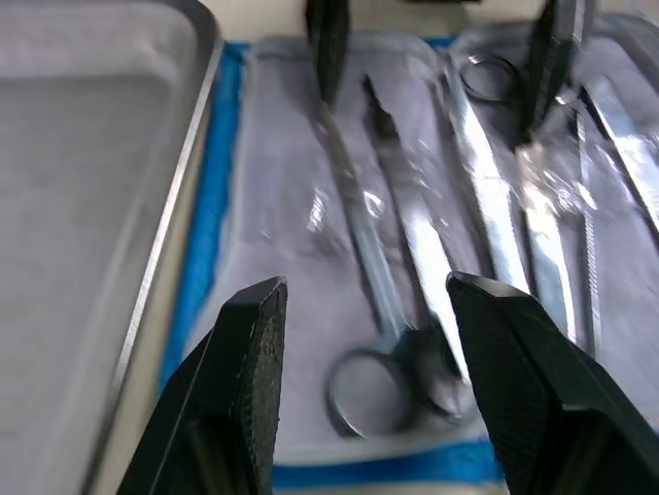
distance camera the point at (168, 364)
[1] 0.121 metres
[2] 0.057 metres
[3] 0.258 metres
1

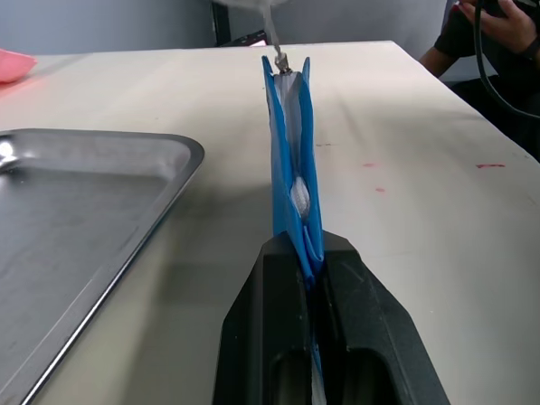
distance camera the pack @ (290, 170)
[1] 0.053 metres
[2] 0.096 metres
2

